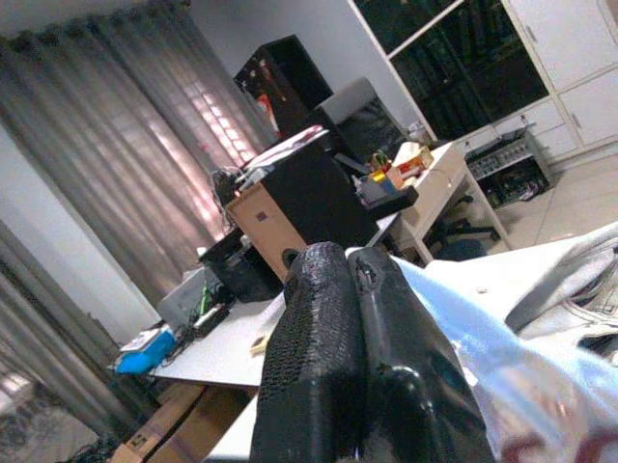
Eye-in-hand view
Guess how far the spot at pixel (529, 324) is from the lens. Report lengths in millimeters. About 400mm.
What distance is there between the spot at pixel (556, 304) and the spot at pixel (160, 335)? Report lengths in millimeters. About 1311mm.
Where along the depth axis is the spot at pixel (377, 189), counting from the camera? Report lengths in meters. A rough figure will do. About 1.26m.
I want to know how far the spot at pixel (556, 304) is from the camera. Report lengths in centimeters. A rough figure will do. About 41cm.
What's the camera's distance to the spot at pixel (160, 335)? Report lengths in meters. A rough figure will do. About 1.41m.
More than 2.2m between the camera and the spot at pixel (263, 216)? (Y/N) N.
